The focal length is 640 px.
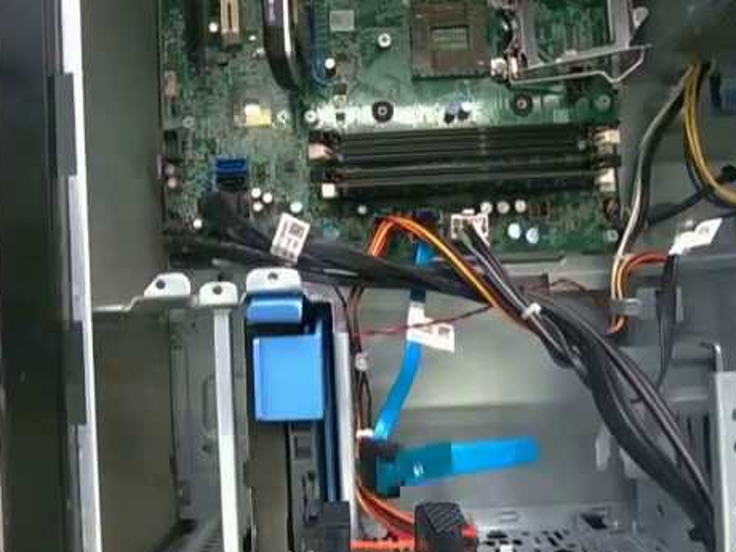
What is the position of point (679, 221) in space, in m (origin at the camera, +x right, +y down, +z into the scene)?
(0.170, -0.030, 0.353)

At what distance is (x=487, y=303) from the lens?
0.296m

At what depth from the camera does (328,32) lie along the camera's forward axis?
1.141 feet

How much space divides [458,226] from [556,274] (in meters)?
0.069

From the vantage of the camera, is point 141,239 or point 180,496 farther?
point 180,496

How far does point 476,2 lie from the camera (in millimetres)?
347

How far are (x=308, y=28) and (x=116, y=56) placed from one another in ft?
0.317

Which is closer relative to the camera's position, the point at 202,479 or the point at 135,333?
the point at 135,333

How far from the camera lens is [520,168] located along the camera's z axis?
332mm

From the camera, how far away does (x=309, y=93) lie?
346mm

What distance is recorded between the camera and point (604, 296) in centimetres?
34.7

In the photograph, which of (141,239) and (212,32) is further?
(212,32)

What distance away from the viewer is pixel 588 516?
0.351m

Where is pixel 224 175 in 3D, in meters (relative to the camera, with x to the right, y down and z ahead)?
(-0.076, -0.054, 0.337)

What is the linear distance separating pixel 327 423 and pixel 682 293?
6.87 inches

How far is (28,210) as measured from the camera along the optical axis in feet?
0.605

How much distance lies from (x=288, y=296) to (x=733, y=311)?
0.561ft
